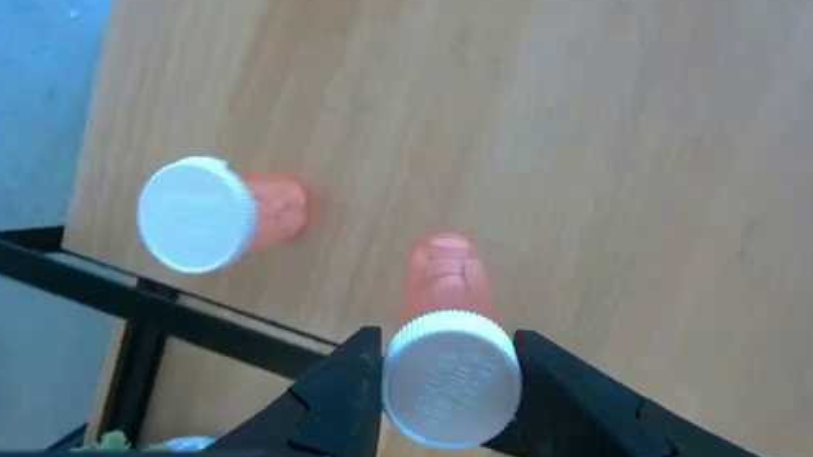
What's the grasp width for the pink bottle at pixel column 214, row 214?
1.0 in
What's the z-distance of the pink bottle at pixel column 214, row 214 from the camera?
4.7 in
